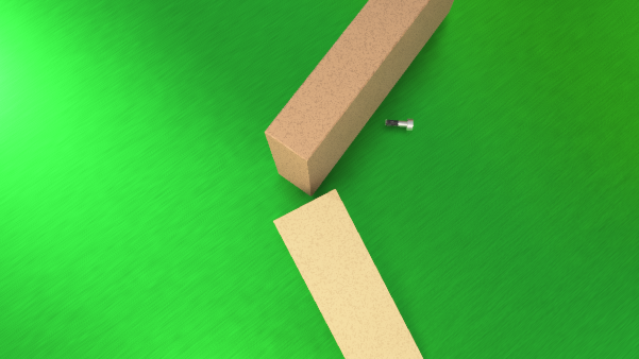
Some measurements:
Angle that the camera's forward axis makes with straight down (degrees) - 15°
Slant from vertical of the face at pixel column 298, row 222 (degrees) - 78°
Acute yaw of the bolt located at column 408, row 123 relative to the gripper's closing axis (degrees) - 4°
